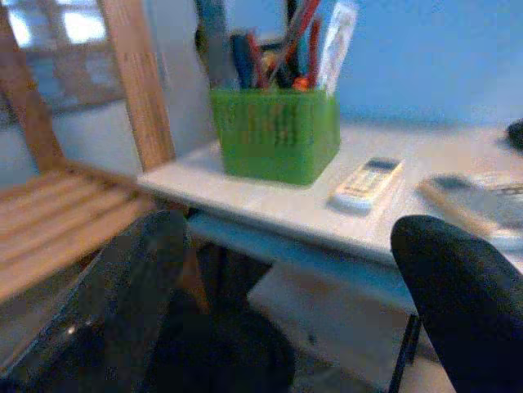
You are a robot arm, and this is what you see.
1. Planning a pinch grasp on the green pen basket at 273,131: how wide is it, in cm?
11.8 centimetres
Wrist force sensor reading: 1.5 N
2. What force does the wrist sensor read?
1.5 N
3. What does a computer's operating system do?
It manages the computer's hardware and lets programs run on it.
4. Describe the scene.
A white tabletop holds a container of pens and other long items, with a pale handheld device and another flat object nearby. A slatted wooden surface is on the left, and the wall behind is blue. Two dark gripper fingers show in the foreground, and the image is rather blurry.
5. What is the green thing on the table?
A plastic basket holding pens
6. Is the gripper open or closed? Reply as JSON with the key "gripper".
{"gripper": "open"}
